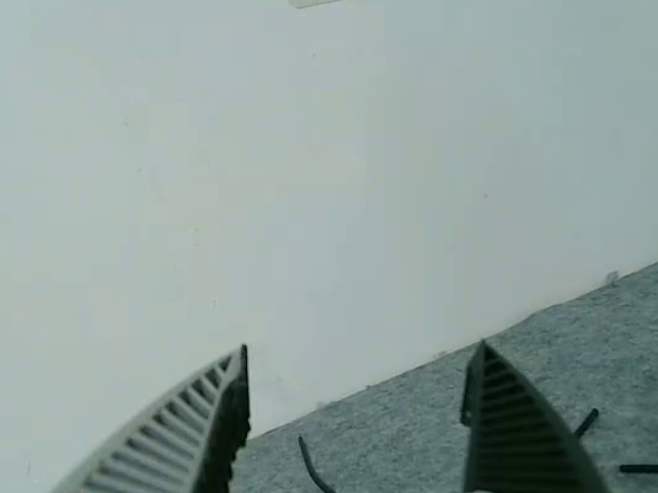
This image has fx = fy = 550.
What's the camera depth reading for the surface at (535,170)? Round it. 51 centimeters
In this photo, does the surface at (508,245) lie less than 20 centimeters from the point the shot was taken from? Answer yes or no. No
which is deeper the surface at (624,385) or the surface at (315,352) The surface at (315,352)
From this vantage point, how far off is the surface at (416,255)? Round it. 49 centimeters
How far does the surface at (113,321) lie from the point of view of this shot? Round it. 43 centimeters
